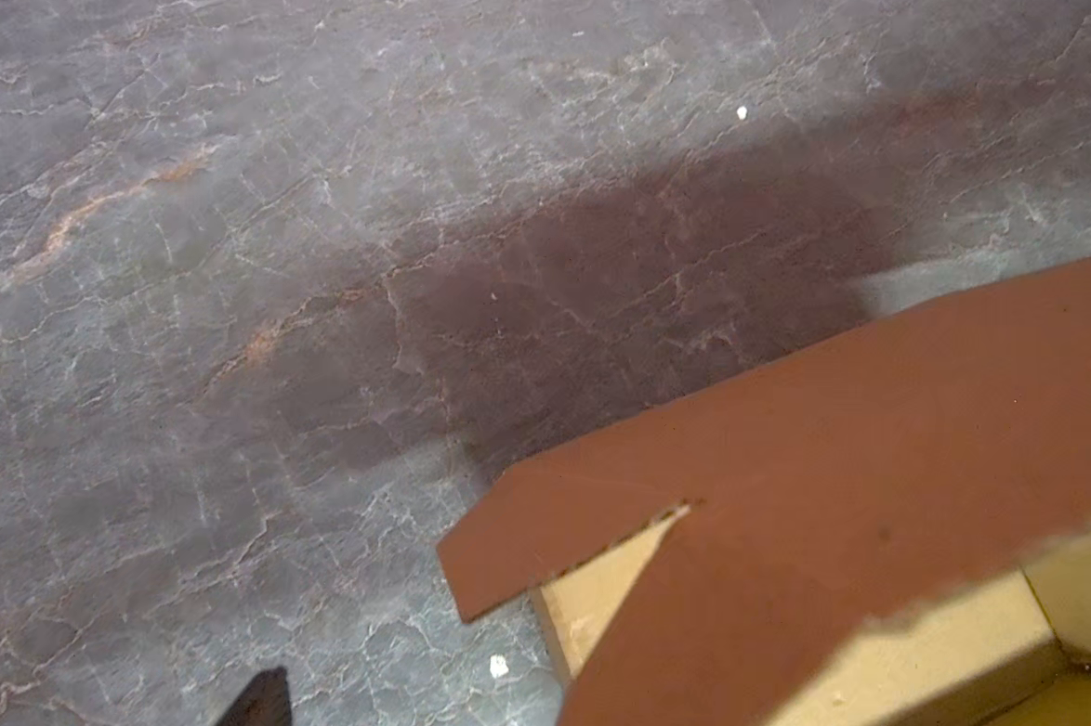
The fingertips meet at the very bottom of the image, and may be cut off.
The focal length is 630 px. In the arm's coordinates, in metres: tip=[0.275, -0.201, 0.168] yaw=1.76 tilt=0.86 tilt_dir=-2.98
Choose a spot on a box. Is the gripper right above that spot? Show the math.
Box: at (955, 703)
Where the gripper would land: (447, 657)
Gap right in the picture ≈ 0.197 m
Gap up in the picture ≈ -0.016 m
Picture right, in the arm's axes = (cos(yaw), sin(yaw)) = (cos(1.76), sin(1.76)) = (-0.188, 0.982)
Picture up, in the arm's axes = (-sin(yaw), cos(yaw)) = (-0.982, -0.188)
Move = gap right × picture right + gap up × picture up = 0.197 × (-0.188, 0.982) + (-0.016) × (-0.982, -0.188) = (-0.021, 0.196) m
New position = tip + move = (0.275, -0.201) + (-0.021, 0.196) = (0.254, -0.005) m
Distance to move = √((-0.021)² + 0.196²) = 0.197 m
Lined up (within 0.02 m)? 0.197 ≥ 0.02, so no
